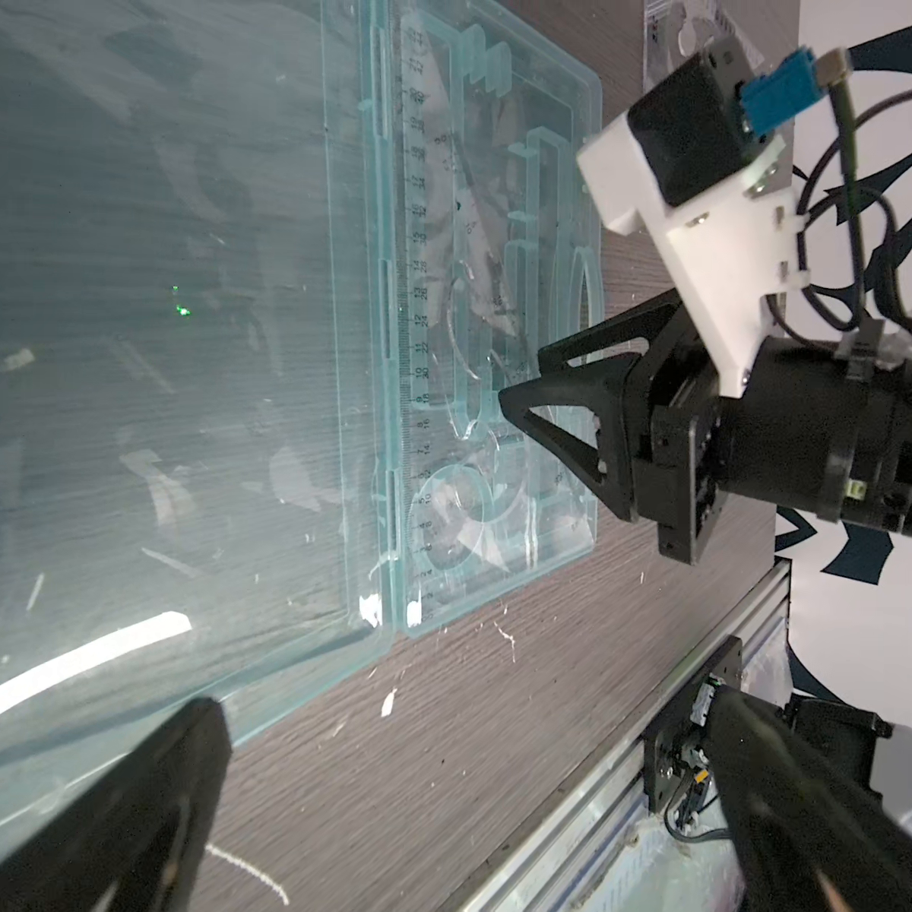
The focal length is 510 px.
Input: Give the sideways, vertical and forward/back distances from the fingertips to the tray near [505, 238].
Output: I'd say 2.6 cm to the right, 5.8 cm up and 20.9 cm forward.
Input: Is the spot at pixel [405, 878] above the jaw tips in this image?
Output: No.
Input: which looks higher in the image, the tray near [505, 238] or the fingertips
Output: The tray near [505, 238] is higher in the image.
